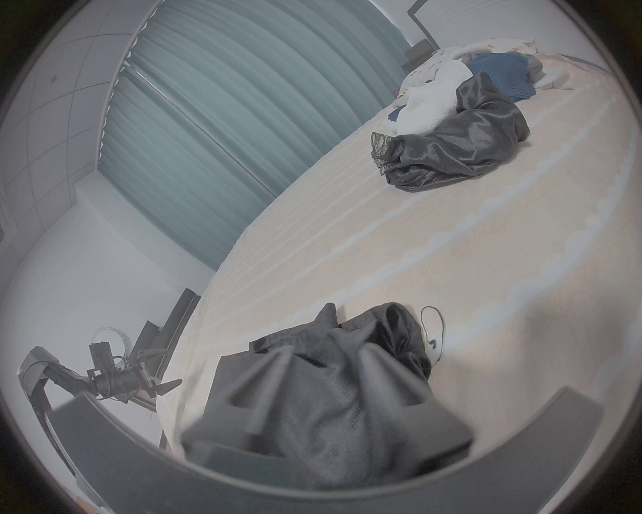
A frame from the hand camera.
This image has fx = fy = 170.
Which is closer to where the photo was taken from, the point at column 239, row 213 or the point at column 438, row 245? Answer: The point at column 438, row 245.
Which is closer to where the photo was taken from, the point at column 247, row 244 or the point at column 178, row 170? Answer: The point at column 247, row 244.
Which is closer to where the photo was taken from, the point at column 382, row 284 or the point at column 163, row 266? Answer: The point at column 382, row 284.
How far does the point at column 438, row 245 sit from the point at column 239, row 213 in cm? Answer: 192cm.
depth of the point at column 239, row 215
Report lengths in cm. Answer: 173cm.
